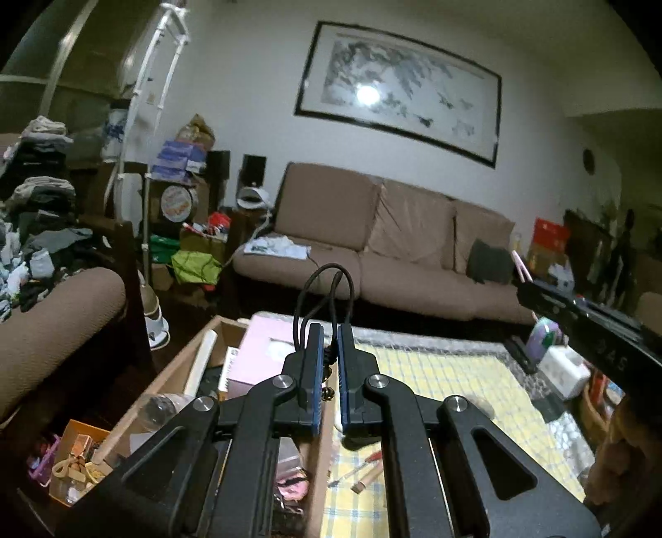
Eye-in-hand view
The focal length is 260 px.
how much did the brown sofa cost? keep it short can't tell from a photo
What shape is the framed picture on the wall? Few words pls a wide rectangle
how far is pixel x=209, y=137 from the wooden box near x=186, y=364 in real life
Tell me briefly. As the crow flies, the wooden box near x=186, y=364 to pixel x=209, y=137 is 1.87 m.
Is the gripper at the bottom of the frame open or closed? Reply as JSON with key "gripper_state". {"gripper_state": "open"}
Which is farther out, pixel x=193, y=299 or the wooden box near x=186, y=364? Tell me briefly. For pixel x=193, y=299 versus the wooden box near x=186, y=364, the deeper object is pixel x=193, y=299.
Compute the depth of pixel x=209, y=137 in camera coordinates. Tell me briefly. From the viewpoint of this photo, pixel x=209, y=137 is 1.63 m away.
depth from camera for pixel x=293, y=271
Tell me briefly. Pixel x=293, y=271 sits 1.13 m from the camera.
